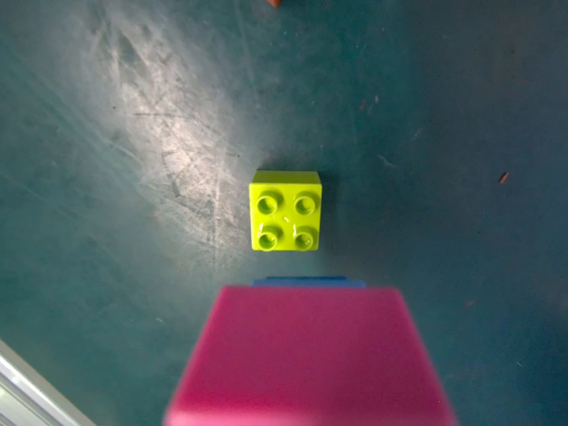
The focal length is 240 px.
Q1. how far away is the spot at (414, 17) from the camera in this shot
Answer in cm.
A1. 9.6 centimeters

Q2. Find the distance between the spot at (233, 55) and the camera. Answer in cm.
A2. 10.3 centimeters

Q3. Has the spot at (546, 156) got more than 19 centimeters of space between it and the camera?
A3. no

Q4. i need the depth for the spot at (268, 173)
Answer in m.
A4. 0.115 meters

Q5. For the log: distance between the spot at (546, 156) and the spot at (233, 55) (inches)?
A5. 6.4 inches

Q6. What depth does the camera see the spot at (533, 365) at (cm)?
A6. 17.3 centimeters

